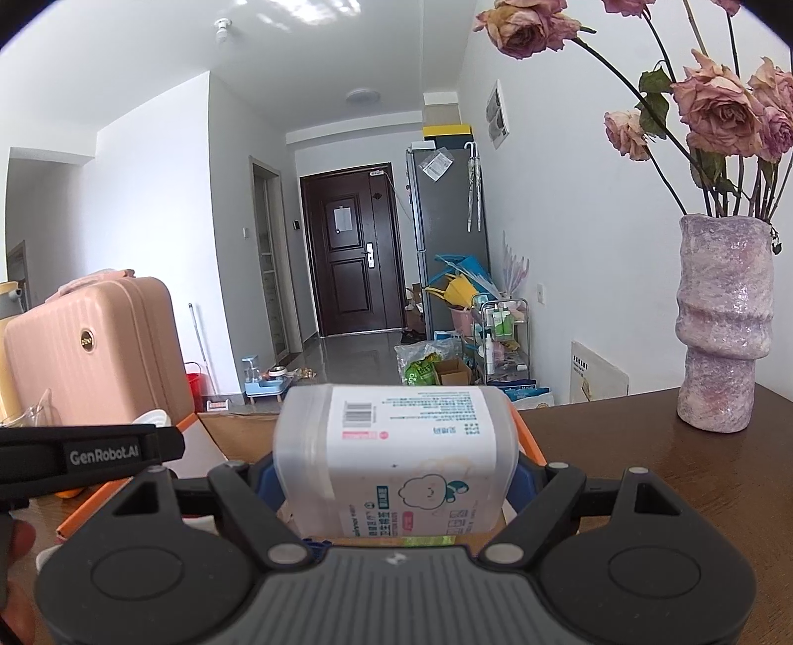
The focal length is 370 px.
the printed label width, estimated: 1.9 inches.
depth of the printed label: 4.1 inches.
